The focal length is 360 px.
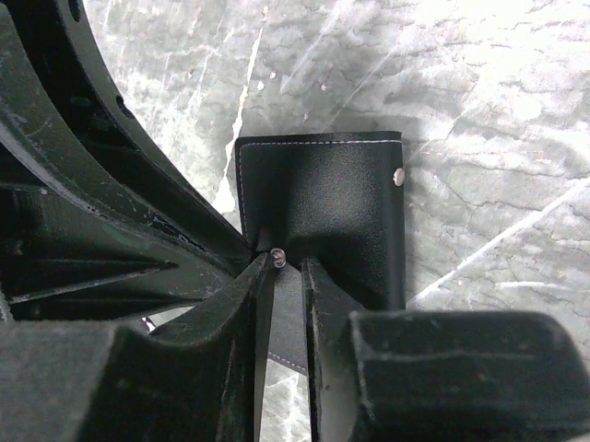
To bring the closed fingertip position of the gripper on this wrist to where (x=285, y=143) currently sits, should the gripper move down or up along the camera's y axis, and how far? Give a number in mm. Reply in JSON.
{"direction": "up", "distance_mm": 48}

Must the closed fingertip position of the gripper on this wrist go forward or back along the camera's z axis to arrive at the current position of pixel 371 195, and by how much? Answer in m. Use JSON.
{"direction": "back", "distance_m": 0.019}

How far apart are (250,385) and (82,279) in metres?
0.071

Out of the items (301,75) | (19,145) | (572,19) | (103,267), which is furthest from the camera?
(301,75)

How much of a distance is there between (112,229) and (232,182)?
8.6cm

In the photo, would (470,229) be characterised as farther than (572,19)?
Yes

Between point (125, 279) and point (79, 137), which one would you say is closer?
point (79, 137)

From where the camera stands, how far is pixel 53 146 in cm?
8.6

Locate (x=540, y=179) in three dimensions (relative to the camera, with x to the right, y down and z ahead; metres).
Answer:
(0.074, -0.012, 0.112)

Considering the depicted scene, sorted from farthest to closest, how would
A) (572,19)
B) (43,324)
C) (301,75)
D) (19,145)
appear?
(301,75)
(572,19)
(19,145)
(43,324)

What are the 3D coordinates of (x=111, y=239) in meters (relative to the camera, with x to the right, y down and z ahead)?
(-0.063, 0.007, 0.118)

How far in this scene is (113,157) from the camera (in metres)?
0.118

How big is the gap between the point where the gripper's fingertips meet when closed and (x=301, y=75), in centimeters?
8.0

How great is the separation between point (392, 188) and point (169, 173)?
0.082 m

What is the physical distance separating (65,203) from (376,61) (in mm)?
116

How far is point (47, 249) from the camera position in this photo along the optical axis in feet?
0.379

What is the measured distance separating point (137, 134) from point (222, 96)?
7.1cm

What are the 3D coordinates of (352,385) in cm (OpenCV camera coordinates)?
(0.5, 1.5, 3.3)

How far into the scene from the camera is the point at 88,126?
11.3 cm

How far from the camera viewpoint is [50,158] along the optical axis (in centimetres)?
8.4

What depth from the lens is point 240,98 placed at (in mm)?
181

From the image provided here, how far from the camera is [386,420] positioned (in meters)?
0.028

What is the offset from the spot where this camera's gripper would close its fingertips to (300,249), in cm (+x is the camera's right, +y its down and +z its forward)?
(0.2, -0.4, 0.5)

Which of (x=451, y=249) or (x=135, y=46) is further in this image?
(x=135, y=46)

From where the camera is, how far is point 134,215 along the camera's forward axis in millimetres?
109

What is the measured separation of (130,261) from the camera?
0.126m

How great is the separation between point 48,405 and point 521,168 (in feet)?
0.420
